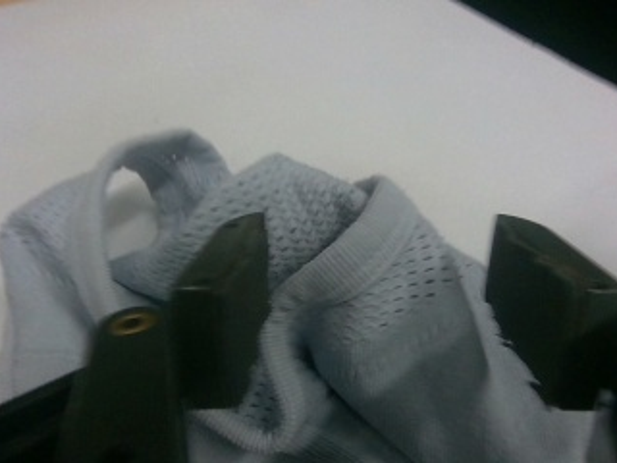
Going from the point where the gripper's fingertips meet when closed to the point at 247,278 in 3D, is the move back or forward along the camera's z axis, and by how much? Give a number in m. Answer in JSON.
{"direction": "back", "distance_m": 0.030}

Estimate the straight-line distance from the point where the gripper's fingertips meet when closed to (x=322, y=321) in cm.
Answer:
2.4

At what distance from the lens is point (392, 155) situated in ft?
0.812

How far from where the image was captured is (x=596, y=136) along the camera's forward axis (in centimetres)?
28.5

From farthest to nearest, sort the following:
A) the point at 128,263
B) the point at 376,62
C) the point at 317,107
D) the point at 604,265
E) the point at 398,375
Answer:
the point at 376,62
the point at 317,107
the point at 604,265
the point at 128,263
the point at 398,375

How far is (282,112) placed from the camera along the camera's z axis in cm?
25.8

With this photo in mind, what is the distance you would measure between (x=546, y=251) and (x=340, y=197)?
0.197 ft

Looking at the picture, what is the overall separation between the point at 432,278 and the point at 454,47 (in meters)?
0.282

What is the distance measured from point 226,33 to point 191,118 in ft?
0.309

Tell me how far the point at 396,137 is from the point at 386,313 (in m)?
0.167

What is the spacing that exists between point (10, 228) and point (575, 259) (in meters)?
0.156

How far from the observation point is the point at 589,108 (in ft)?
0.995

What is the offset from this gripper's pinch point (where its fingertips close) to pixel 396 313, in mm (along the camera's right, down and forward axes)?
(6, 15, 3)

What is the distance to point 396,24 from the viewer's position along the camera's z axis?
34.1cm

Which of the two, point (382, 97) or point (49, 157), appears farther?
point (382, 97)

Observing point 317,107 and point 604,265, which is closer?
point 604,265

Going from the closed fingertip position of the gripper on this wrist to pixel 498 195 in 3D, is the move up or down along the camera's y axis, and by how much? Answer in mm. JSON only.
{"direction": "up", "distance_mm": 29}

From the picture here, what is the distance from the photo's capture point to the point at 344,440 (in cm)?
13.7

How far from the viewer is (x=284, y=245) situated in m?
0.124

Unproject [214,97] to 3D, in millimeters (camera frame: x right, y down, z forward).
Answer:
(-56, -82, 260)

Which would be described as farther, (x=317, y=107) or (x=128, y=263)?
(x=317, y=107)

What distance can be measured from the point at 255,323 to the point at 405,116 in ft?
0.721

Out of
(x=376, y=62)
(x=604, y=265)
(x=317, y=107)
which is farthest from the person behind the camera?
(x=376, y=62)

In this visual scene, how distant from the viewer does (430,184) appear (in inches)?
9.32

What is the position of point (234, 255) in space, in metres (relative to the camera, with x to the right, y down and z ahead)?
(-0.014, 0.005, 0.083)

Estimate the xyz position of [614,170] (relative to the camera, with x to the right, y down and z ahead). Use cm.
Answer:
(20.6, -4.1, 26.5)

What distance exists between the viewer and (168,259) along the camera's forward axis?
0.457ft
